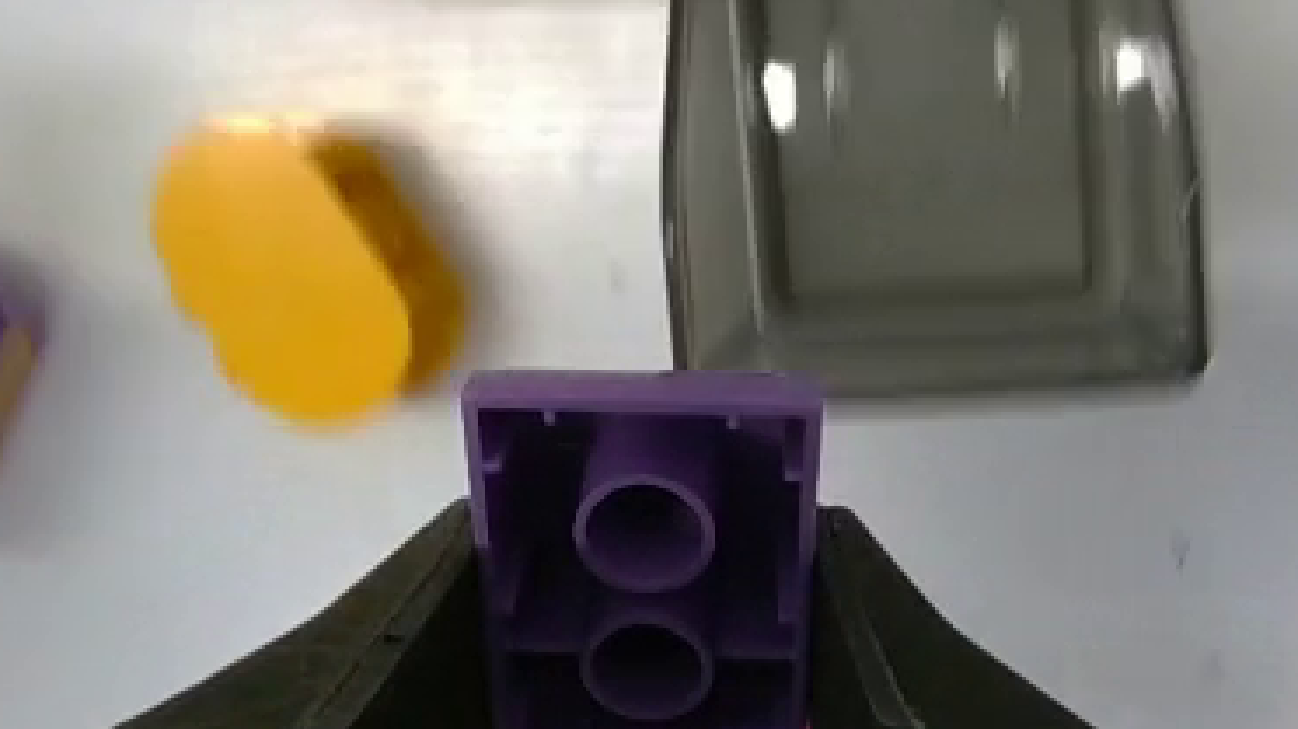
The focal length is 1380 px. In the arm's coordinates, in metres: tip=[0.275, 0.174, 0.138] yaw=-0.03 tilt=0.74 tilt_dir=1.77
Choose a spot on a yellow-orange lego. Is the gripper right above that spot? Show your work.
Yellow-orange lego: pixel (319, 291)
Where the gripper would land: (650, 535)
Offset right in the image: about -0.086 m
Offset up in the image: about 0.014 m
Image right, in the arm's axes = (cos(yaw), sin(yaw)) = (cos(-0.03), sin(-0.03)) = (1.000, -0.030)
Image up, in the arm's axes = (-sin(yaw), cos(yaw)) = (0.030, 1.000)
Move = offset right * image right + offset up * image up = -0.086 * (1.000, -0.030) + 0.014 * (0.030, 1.000) = (-0.086, 0.017) m
Goal = tip + move = (0.275, 0.174) + (-0.086, 0.017) = (0.189, 0.191) m
Length of the move = sqrt((-0.086)^2 + 0.017^2) = 0.088 m
Lined up (within 0.02 m)? 0.088 >= 0.02, so no
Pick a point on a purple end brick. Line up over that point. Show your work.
Purple end brick: pixel (640, 500)
Where the gripper would land: (650, 535)
Offset right in the image: about 0.004 m
Offset up in the image: about 0.008 m
Image right, in the arm's axes = (cos(yaw), sin(yaw)) = (cos(-0.03), sin(-0.03)) = (1.000, -0.030)
Image up, in the arm's axes = (-sin(yaw), cos(yaw)) = (0.030, 1.000)
Move = offset right * image right + offset up * image up = 0.004 * (1.000, -0.030) + 0.008 * (0.030, 1.000) = (0.004, 0.008) m
Goal = tip + move = (0.275, 0.174) + (0.004, 0.008) = (0.279, 0.182) m
Length of the move = sqrt(0.004^2 + 0.008^2) = 0.009 m
Already lined up (within 0.02 m)? 0.009 < 0.02, so yes
